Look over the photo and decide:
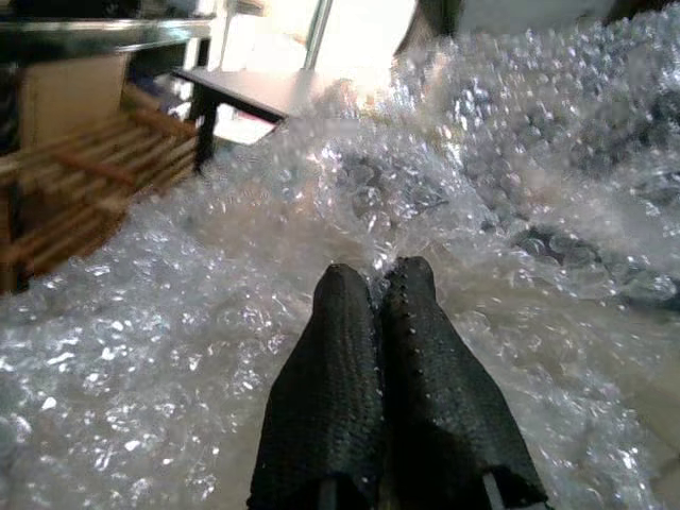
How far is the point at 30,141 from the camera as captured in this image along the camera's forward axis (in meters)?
0.824

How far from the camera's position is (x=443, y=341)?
2.59 inches

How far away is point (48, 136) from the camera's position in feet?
2.849

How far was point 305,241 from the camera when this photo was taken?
0.402ft

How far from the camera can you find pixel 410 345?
0.065 meters

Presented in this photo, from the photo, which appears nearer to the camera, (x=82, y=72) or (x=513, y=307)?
(x=513, y=307)

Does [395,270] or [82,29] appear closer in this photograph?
[395,270]

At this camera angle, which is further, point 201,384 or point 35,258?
point 35,258

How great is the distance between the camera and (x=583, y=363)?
10.4cm

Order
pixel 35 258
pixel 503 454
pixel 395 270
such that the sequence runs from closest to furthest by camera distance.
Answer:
pixel 503 454 → pixel 395 270 → pixel 35 258

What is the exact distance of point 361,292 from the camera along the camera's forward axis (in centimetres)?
7.7

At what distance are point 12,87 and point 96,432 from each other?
2.943ft

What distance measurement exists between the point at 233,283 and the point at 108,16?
3.531ft

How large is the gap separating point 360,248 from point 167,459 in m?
0.067

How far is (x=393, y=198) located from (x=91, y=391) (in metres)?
0.092

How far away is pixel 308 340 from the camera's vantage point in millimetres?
67

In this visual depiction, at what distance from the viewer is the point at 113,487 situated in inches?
3.56

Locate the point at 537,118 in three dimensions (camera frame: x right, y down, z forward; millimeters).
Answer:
(66, -44, 144)

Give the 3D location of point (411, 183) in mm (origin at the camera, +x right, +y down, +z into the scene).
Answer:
(21, -19, 127)

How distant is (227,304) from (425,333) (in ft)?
0.223

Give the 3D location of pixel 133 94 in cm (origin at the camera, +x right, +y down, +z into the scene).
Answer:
(-57.9, -43.2, 118.9)

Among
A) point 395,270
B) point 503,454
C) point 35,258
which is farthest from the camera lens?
point 35,258
